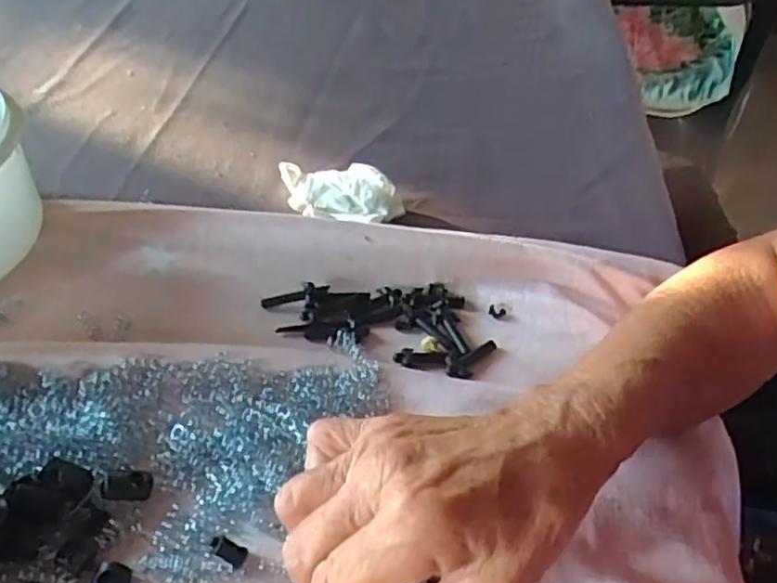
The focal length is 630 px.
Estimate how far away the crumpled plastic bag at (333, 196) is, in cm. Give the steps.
Opposite edges: (287, 199), (402, 201)
Real span ~ 7.7 cm
Apparent span = sqrt((402 - 287)**2 + (201 - 199)**2) = 115 px
Distance = focal length * real span / apparent span = 630 * 7.7 / 115 = 42.2 cm
